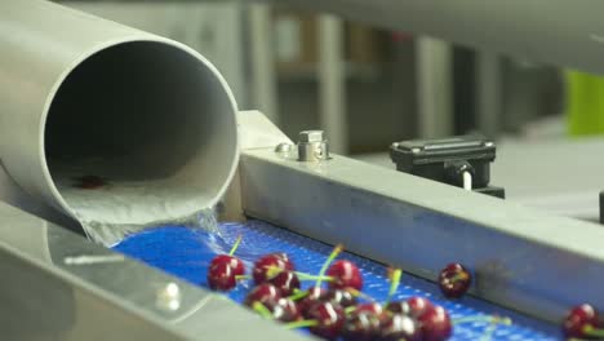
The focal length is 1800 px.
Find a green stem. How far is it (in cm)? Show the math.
Location: (327, 264)
Edges: (315, 286), (340, 246)
Size in the image = √((340 - 315)² + (286 - 246)²) = 47 px
Actual size ≈ 3.0 cm
Depth = focal length · actual size / size in the image = 1800 · 3.0 / 47 = 114.9 cm
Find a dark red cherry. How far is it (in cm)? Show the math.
Location: (271, 266)
Edges: (252, 274), (288, 258)
Size in the image = √((288 - 252)² + (274 - 258)²) = 39 px
Actual size ≈ 2.5 cm
Depth = focal length · actual size / size in the image = 1800 · 2.5 / 39 = 115.4 cm
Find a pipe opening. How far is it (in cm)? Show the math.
Location: (140, 134)
Edges: (52, 173), (230, 98)
Size in the image = √((230 - 52)² + (173 - 98)²) = 193 px
Actual size ≈ 15.2 cm
Depth = focal length · actual size / size in the image = 1800 · 15.2 / 193 = 141.8 cm
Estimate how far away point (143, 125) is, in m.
1.475
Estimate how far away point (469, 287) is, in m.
1.116
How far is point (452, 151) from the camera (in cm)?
129.7
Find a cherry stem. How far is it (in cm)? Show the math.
Location: (484, 319)
Edges: (453, 319), (511, 320)
Size in the image = √((511 - 453)² + (320 - 319)²) = 58 px
Actual size ≈ 3.4 cm
Depth = focal length · actual size / size in the image = 1800 · 3.4 / 58 = 105.5 cm
